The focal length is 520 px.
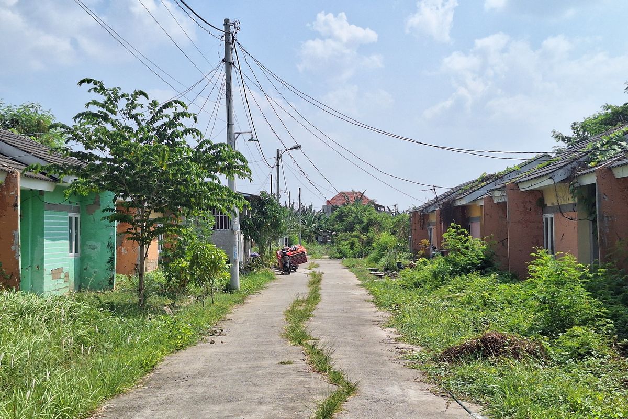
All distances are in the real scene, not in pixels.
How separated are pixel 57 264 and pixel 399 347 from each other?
890 centimetres

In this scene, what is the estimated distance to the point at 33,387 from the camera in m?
5.21

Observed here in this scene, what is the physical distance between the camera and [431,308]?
11.5 meters

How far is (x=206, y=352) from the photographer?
26.2ft

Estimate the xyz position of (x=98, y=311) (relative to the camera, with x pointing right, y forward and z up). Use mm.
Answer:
(-3761, 9062, -1778)

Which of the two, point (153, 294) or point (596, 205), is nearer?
point (596, 205)

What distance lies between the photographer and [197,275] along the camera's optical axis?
1299cm

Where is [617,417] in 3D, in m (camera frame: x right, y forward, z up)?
(2.66, 4.56, -1.82)

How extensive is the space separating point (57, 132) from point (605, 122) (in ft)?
63.0

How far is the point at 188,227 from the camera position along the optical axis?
11711mm

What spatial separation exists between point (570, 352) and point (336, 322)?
16.2 ft

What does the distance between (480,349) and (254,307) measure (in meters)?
7.47

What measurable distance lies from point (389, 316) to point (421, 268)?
6.00 meters

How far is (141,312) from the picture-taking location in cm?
1029

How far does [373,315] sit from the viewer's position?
478 inches

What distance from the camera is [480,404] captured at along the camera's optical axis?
5383 mm

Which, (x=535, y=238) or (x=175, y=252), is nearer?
(x=175, y=252)

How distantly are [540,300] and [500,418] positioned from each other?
13.2 ft

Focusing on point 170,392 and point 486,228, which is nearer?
point 170,392

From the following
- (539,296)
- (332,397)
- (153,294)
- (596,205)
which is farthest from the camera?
(153,294)

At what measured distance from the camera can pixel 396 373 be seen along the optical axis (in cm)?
670

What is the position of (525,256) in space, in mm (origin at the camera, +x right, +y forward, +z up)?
(5973, 14641, -1336)

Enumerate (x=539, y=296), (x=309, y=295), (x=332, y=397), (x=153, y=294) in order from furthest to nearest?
(x=309, y=295) > (x=153, y=294) > (x=539, y=296) > (x=332, y=397)
